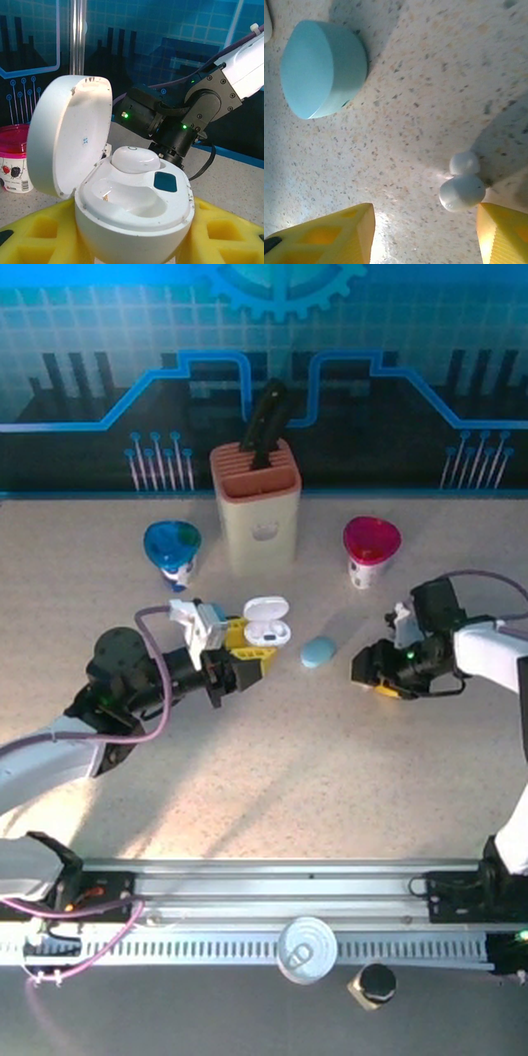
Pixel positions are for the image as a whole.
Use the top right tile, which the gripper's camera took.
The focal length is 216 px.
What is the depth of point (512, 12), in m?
0.072
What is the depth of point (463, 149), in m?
0.095
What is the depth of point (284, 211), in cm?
26.0
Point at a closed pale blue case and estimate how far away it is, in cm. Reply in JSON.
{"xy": [322, 68], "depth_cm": 10.0}
